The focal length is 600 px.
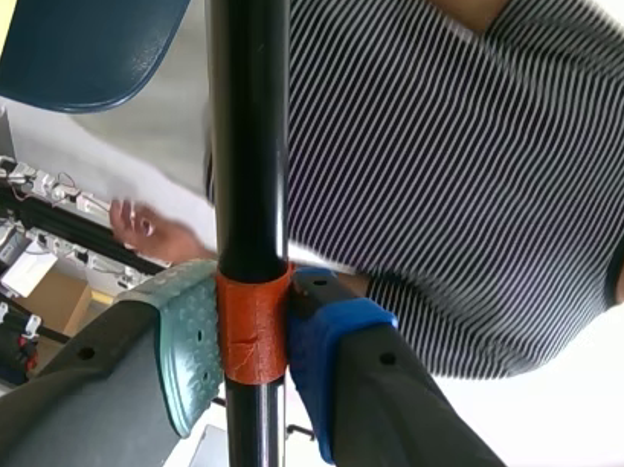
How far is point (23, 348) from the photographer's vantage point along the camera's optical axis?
193.3 centimetres

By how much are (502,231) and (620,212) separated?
0.476 ft

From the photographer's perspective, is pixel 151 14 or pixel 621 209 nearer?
pixel 151 14

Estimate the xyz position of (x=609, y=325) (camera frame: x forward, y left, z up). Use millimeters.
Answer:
(1527, -771, -240)

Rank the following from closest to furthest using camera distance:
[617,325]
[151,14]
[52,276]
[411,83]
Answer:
[151,14] → [411,83] → [617,325] → [52,276]

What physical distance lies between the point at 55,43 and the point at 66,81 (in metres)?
0.030

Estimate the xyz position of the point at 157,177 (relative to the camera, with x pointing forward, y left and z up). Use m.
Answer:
(1.680, 0.430, 0.154)

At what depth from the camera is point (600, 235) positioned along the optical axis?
2.351 ft

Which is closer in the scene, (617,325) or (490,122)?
(490,122)

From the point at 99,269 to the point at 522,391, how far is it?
1365 mm

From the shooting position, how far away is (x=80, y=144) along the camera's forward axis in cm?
168.5

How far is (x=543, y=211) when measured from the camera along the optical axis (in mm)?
701

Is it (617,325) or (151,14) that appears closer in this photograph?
(151,14)

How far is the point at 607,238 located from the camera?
72.1 centimetres

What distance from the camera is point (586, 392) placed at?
1.745m

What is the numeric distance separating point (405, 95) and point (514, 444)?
178.4 centimetres

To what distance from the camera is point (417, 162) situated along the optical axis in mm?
687

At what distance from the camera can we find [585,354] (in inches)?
64.30

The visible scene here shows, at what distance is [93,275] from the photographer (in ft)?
6.787

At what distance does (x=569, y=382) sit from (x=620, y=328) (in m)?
0.293

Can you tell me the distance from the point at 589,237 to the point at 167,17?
0.533m

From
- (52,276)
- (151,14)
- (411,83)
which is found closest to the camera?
(151,14)

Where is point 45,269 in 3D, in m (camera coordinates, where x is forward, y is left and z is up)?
(1.863, 0.838, -0.114)
